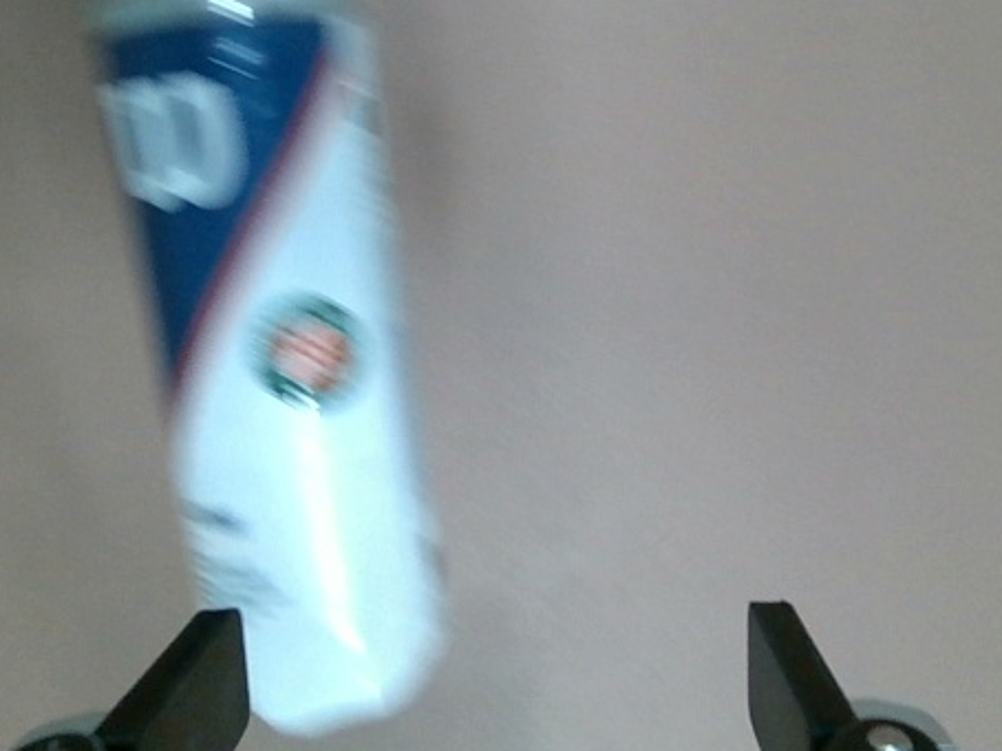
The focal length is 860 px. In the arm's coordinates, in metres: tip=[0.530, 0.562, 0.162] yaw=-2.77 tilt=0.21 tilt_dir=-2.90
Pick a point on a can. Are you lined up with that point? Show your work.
Can: pixel (237, 96)
Spot straight below the gripper: (430, 410)
Gap right in the image ≈ -0.053 m
Gap up in the image ≈ 0.107 m
Image right, in the arm's axes = (cos(yaw), sin(yaw)) = (cos(-2.77), sin(-2.77)) = (-0.932, -0.363)
Image up, in the arm's axes = (-sin(yaw), cos(yaw)) = (0.363, -0.932)
Move = gap right × image right + gap up × image up = -0.053 × (-0.932, -0.363) + 0.107 × (0.363, -0.932) = (0.088, -0.080) m
New position = tip + move = (0.530, 0.562) + (0.088, -0.080) = (0.618, 0.482) m
Distance to move = √(0.088² + (-0.080)²) = 0.119 m
Lined up (within 0.02 m)? 0.119 ≥ 0.02, so no
